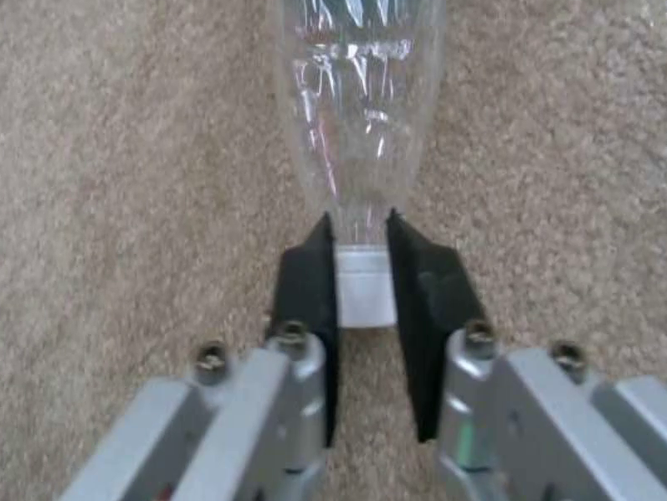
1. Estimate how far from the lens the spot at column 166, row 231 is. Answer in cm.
Relative to the camera, the spot at column 166, row 231 sits at a depth of 18.6 cm.
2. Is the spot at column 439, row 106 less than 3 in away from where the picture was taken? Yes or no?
no
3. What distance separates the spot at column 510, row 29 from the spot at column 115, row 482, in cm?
A straight line from the spot at column 510, row 29 to the spot at column 115, row 482 would be 17.7 cm long.
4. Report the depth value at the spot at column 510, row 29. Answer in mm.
The camera is separated from the spot at column 510, row 29 by 168 mm.
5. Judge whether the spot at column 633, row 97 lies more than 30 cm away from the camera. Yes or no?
no
